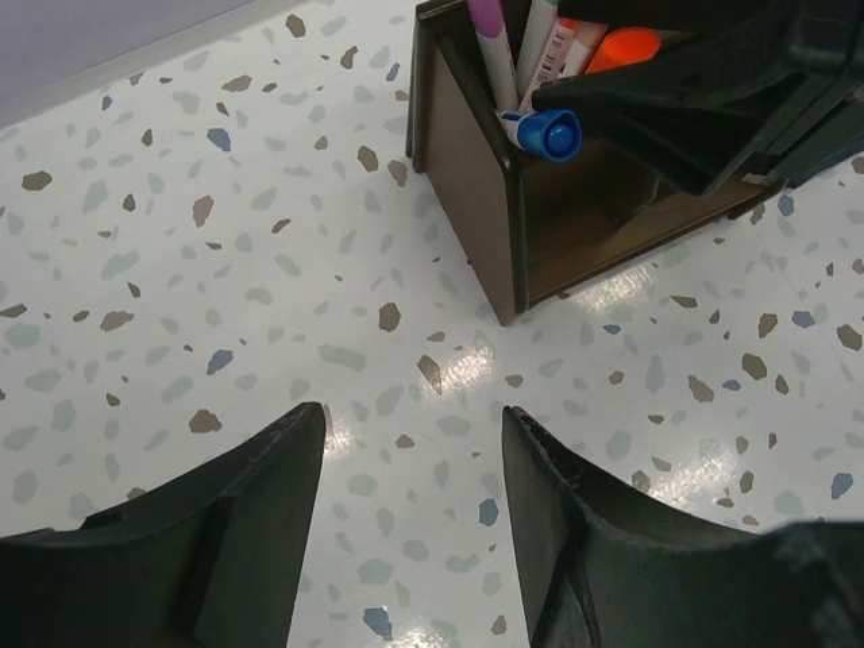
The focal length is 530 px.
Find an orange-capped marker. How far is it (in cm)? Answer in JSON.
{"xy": [628, 46], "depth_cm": 20.9}
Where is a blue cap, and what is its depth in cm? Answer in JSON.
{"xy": [550, 134], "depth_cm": 18.2}
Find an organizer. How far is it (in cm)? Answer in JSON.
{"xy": [542, 226], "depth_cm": 30.6}
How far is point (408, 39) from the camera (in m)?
0.381
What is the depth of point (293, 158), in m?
0.360
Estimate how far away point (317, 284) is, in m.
0.343
